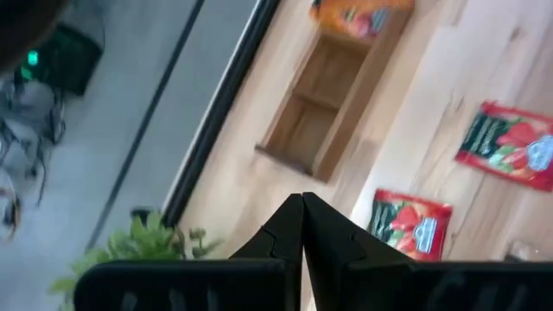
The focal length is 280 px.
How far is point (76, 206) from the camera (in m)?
2.04
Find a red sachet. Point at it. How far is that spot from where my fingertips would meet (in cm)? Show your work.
Where the fingertips would meet: at (304, 207), depth ≈ 11.0 cm
Red sachet: at (507, 143), depth ≈ 25.8 cm
Forward = object depth − fingertip depth = 25.8 − 11.0 = 14.8 cm
Right of the fingertips ≈ 20.3 cm
Down from the fingertips ≈ -3.3 cm
Straight-line distance = √(forward² + right² + down²) = √(14.8² + 20.3² + (-3.3)²) = 25.3 cm
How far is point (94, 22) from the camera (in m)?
2.49
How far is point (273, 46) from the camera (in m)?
0.41
